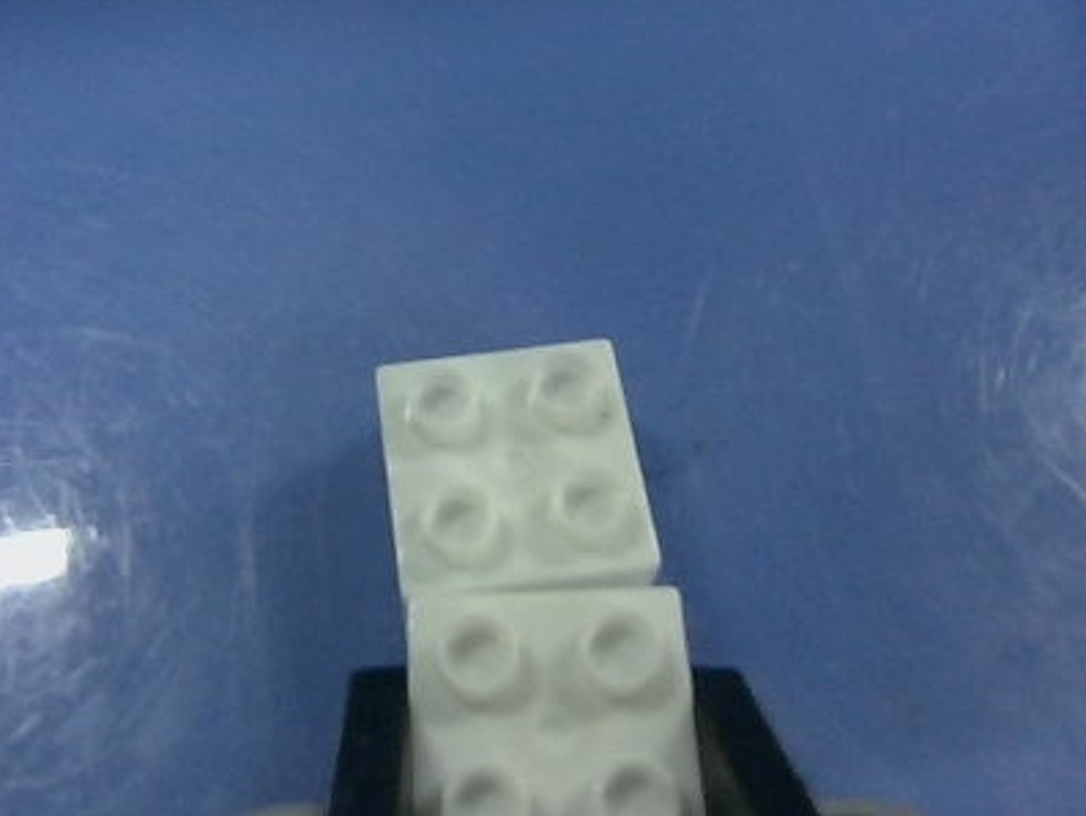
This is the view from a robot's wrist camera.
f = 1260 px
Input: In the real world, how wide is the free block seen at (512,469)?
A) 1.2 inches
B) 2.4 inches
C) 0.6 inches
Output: A
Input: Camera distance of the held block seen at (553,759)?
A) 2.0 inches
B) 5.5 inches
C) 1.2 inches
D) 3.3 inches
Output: B
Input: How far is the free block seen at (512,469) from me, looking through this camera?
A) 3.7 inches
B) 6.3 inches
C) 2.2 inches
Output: B
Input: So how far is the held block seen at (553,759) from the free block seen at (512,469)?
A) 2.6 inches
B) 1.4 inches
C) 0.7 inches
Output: B
